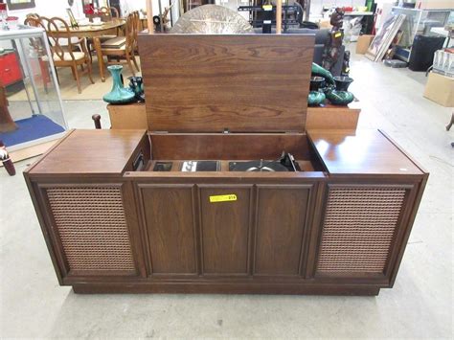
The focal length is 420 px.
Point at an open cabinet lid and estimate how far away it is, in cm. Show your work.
Pixel: (225, 82)
Opposite edges: (145, 80), (309, 80)
Span in pixels = 309 - 145 = 164 px
Actual span ≈ 67.2 cm
Depth = focal length · actual span / span in pixels = 420 · 67.2 / 164 = 172.1 cm
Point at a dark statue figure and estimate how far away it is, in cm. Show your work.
Pixel: (333, 40)
Opposite edges: (328, 69), (339, 8)
Span in pixels = √((339 - 328)² + (69 - 8)²) = 62 px
Actual span ≈ 55.2 cm
Depth = focal length · actual span / span in pixels = 420 · 55.2 / 62 = 373.9 cm
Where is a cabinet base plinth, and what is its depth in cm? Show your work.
Pixel: (234, 288)
Opposite edges: (73, 288), (377, 291)
Span in pixels = √((377 - 73)² + (291 - 288)²) = 304 px
Actual span ≈ 123.3 cm
Depth = focal length · actual span / span in pixels = 420 · 123.3 / 304 = 170.3 cm
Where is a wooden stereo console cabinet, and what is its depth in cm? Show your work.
Pixel: (223, 201)
Opposite edges: (28, 181), (424, 184)
Span in pixels = √((424 - 28)² + (184 - 181)²) = 396 px
Actual span ≈ 151.0 cm
Depth = focal length · actual span / span in pixels = 420 · 151.0 / 396 = 160.2 cm
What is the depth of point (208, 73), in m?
1.717
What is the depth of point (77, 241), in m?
1.599
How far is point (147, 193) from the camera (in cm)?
149.7
